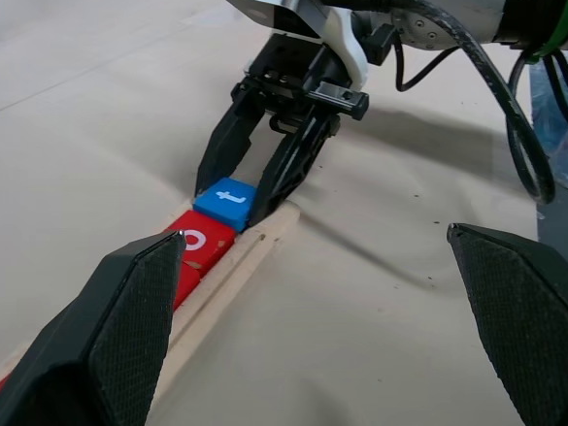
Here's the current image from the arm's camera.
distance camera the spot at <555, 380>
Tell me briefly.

The estimated depth of the spot at <555, 380> from the camera is 0.062 m.

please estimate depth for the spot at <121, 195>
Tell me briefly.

The distance from the camera to the spot at <121, 195> is 0.228 m.

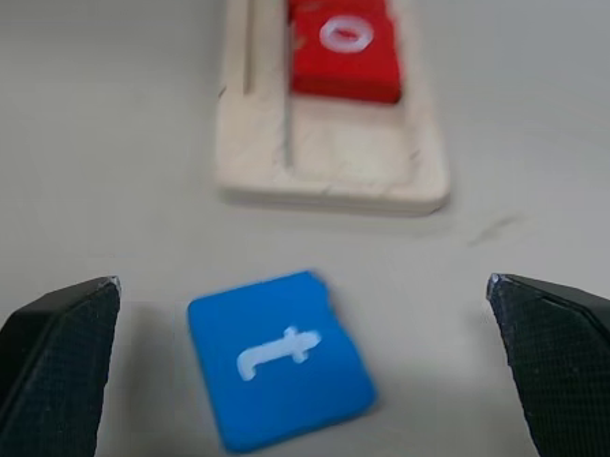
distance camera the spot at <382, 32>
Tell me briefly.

The estimated depth of the spot at <382, 32> from the camera is 0.158 m.

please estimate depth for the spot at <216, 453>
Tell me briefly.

The distance from the camera to the spot at <216, 453> is 0.096 m.

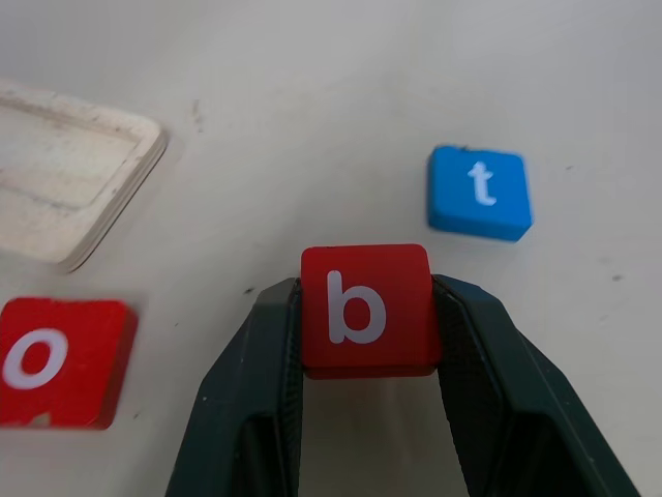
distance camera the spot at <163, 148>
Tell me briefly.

The estimated depth of the spot at <163, 148> from the camera is 0.136 m.

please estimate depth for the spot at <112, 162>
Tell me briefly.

The distance from the camera to the spot at <112, 162> is 0.131 m.

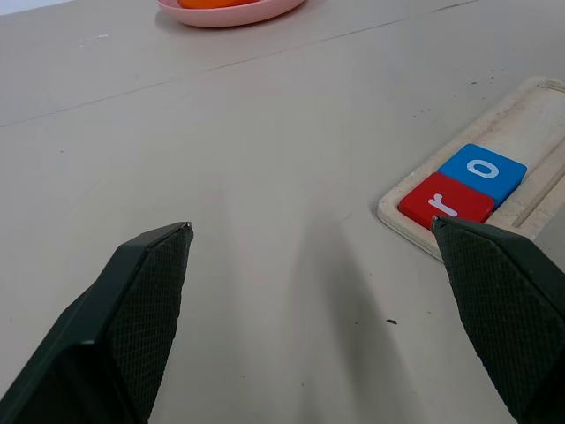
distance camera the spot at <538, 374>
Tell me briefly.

The estimated depth of the spot at <538, 374> from the camera is 0.061 m.

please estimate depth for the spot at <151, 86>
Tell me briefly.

The distance from the camera to the spot at <151, 86> is 0.301 m.

